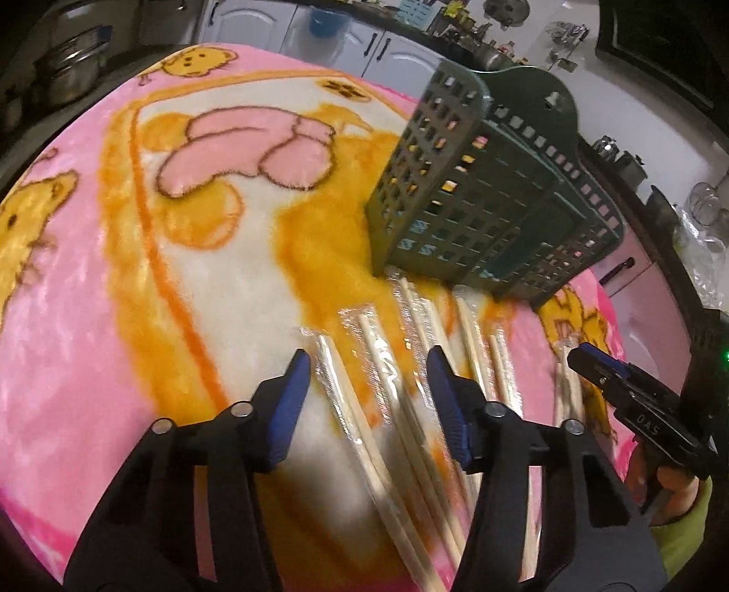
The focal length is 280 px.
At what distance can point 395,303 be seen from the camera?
0.160 m

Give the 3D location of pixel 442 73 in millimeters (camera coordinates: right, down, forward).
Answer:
(43, -118, 115)

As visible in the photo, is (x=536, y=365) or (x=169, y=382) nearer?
(x=169, y=382)

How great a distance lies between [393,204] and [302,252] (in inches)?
2.30

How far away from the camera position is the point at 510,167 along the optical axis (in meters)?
0.109

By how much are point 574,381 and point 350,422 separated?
21.1 centimetres

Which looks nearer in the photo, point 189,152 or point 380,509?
point 380,509

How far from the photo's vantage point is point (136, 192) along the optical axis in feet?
0.413

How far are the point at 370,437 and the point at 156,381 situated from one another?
3.80 inches

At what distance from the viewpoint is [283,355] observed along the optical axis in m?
0.119

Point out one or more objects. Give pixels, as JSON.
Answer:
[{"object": "blanket", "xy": [91, 319]}]

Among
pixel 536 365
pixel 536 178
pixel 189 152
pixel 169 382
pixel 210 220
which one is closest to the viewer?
pixel 169 382

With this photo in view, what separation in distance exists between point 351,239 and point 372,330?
0.063m

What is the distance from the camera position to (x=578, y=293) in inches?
11.99

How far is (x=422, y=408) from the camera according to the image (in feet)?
0.431

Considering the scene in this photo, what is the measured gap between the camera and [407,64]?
3.182ft

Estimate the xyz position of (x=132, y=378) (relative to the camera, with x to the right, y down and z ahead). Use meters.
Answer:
(-0.097, 0.037, 0.083)

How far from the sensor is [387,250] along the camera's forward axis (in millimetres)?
154
